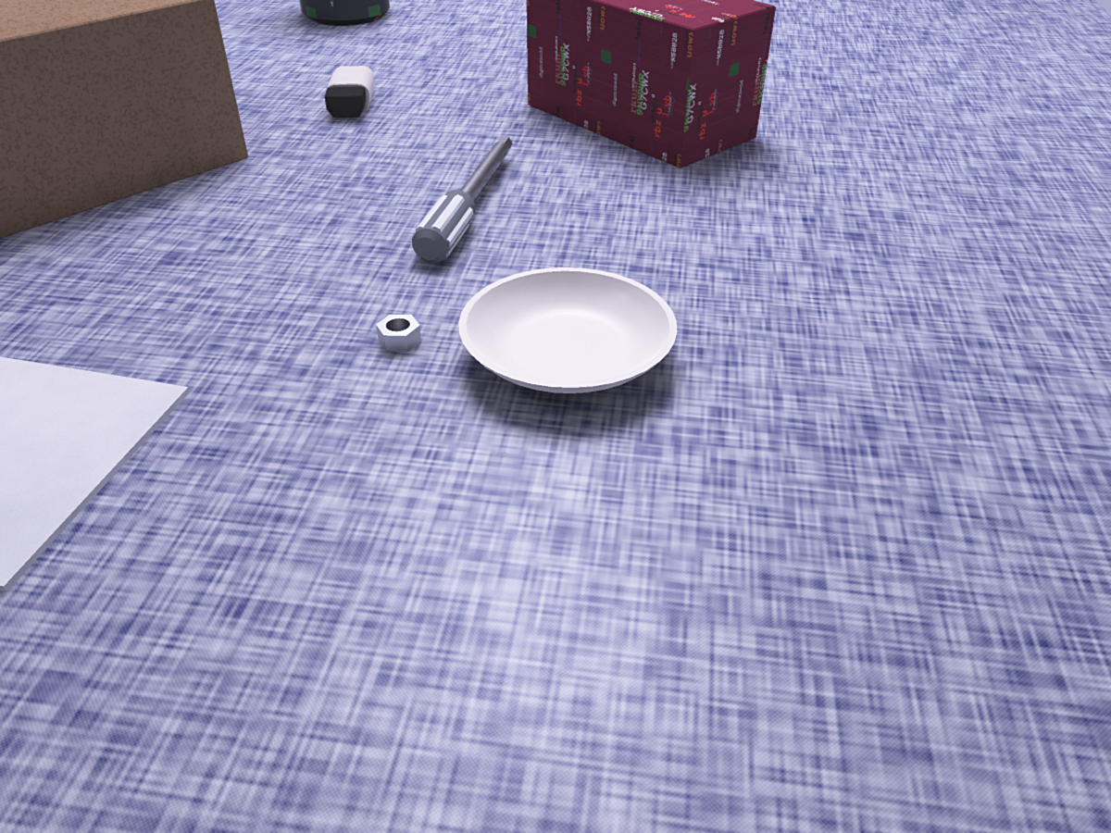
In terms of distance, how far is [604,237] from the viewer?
0.46 m

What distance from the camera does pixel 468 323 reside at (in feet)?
1.21

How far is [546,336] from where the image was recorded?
1.251 feet

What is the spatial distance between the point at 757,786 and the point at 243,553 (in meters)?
0.17

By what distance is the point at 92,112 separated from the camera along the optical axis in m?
0.46

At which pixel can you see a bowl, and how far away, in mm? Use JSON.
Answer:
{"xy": [567, 329], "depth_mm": 386}

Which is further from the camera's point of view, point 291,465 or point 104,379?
point 104,379

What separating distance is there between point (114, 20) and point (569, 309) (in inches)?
10.92

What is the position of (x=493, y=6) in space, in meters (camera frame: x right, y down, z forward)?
(-0.055, -0.366, 0.797)

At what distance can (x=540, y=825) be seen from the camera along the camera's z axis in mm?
221

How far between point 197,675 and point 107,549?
6.5 centimetres

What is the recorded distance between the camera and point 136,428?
1.095 feet

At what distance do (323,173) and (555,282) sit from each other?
19.7 cm

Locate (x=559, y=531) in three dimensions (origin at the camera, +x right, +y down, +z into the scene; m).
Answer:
(0.001, 0.038, 0.298)

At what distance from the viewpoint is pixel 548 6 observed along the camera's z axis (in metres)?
0.55

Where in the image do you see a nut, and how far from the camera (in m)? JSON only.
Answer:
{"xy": [398, 332], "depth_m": 0.375}

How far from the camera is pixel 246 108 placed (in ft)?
1.96

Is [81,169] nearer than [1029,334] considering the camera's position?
No

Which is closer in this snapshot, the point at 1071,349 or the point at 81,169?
the point at 1071,349
